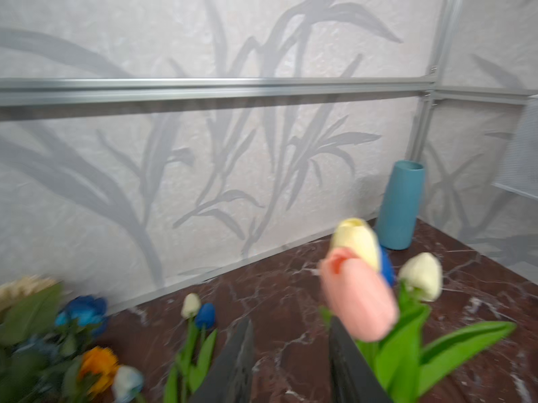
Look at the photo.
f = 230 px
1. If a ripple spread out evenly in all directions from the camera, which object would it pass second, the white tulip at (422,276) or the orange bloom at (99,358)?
The orange bloom.
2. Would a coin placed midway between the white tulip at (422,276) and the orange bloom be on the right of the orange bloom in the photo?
Yes.
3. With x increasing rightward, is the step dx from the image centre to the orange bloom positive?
No.
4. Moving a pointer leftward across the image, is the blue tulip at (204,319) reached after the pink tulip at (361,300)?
Yes.
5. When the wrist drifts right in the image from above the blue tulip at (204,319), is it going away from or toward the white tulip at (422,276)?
Toward.
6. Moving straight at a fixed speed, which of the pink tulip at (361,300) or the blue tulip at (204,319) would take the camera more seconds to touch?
The blue tulip.
